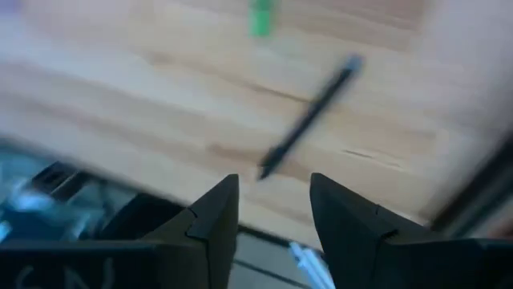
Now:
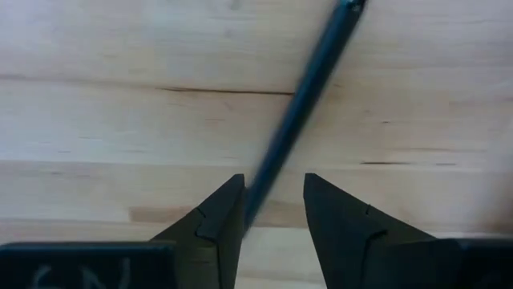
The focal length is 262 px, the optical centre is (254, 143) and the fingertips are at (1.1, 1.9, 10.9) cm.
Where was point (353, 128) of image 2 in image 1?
[342, 129]
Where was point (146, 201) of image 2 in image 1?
[218, 139]
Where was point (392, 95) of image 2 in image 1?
[366, 117]
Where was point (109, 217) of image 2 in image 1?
[194, 144]
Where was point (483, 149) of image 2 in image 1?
[418, 160]
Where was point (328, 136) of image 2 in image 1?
[326, 130]
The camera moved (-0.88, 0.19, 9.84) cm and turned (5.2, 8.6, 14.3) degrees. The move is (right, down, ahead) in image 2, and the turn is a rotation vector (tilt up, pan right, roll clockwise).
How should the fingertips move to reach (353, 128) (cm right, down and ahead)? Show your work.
In image 1: (342, 129)
Lens distortion: small
Corrected for the turn = (342, 129) rotated by (-5.2, -8.6, -14.3) degrees = (297, 137)
Parallax in x = 297 - 353 = -56 px
Pixels from centre = 297 - 254 = 43 px
Depth = (focal length · move right - pixels from centre · move ahead) / parallax = (262 · (-0.88) - 43 · 9.84) / (-56) = (-230.56 - 423.12) / (-56) = -653.68 / (-56) = 11.7 cm
Right of the camera = (x - centre x) · depth / focal length = (353 - 254) · 11.7 / 262 = 4.4 cm
Down from the camera = (y - centre y) · depth / focal length = (128 - 143) · 11.7 / 262 = -0.7 cm
From the fingertips = (right, down, depth) - fingertips = (4.4, -0.7, 11.7) - (1.1, 1.9, 10.9) = (3.3, -2.6, 0.8) cm
Between the fingers? no
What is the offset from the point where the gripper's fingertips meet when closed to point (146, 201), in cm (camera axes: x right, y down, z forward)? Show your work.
In image 1: (218, 139)
Lens distortion: small
Corrected for the turn = (218, 139) rotated by (-5.2, -8.6, -14.3) degrees = (180, 177)
Parallax in x = 180 - 146 = 34 px
Pixels from centre = 180 - 254 = -74 px
Depth = (focal length · move right - pixels from centre · move ahead) / parallax = (262 · (-0.88) - (-74) · 9.84) / 34 = (-230.56 - (-728.16)) / 34 = 497.6 / 34 = 14.6 cm
Right of the camera = (x - centre x) · depth / focal length = (146 - 254) · 14.6 / 262 = -6.0 cm
Down from the camera = (y - centre y) · depth / focal length = (201 - 143) · 14.6 / 262 = 3.2 cm
From the fingertips = (right, down, depth) - fingertips = (-6.0, 3.2, 14.6) - (1.1, 1.9, 10.9) = (-7.1, 1.3, 3.7) cm
Between the fingers? no
